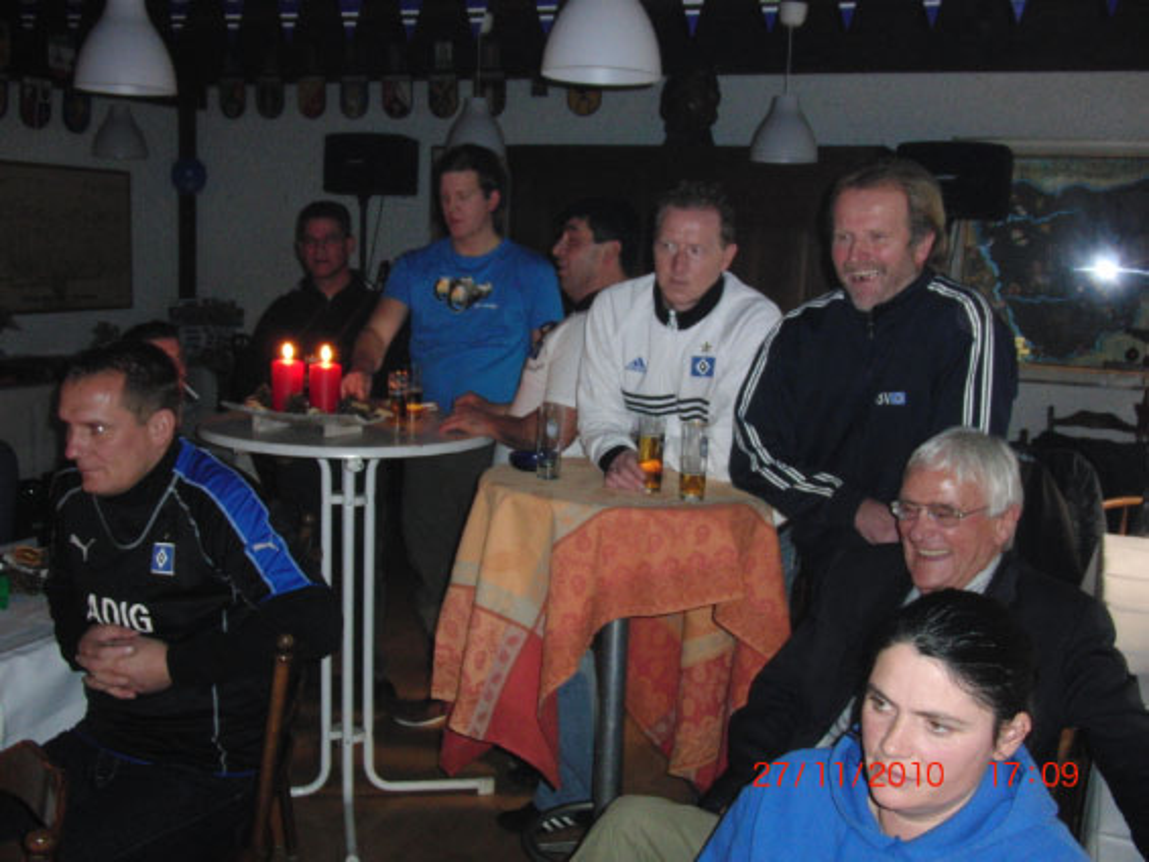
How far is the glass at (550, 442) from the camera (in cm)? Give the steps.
Edges: (553, 404), (545, 480)
Physical size ≈ 15.9 cm
Apparent size = √((553 − 545)² + (480 − 404)²) = 76 px
Focal length ≈ 1230 px
Depth = focal length × physical size ÷ apparent size = 1230 × 15.9 ÷ 76 = 257.3 cm
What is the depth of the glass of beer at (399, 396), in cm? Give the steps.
Edges: (399, 369), (397, 417)
Physical size ≈ 13.2 cm
Apparent size = √((399 − 397)² + (417 − 369)²) = 48 px
Depth = focal length × physical size ÷ apparent size = 1230 × 13.2 ÷ 48 = 338.2 cm
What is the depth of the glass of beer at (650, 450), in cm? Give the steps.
Edges: (652, 415), (649, 493)
Physical size ≈ 15.3 cm
Apparent size = √((652 − 649)² + (493 − 415)²) = 78 px
Depth = focal length × physical size ÷ apparent size = 1230 × 15.3 ÷ 78 = 241.3 cm
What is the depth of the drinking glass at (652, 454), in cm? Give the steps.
Edges: (652, 415), (649, 493)
Physical size ≈ 15.3 cm
Apparent size = √((652 − 649)² + (493 − 415)²) = 78 px
Depth = focal length × physical size ÷ apparent size = 1230 × 15.3 ÷ 78 = 241.3 cm
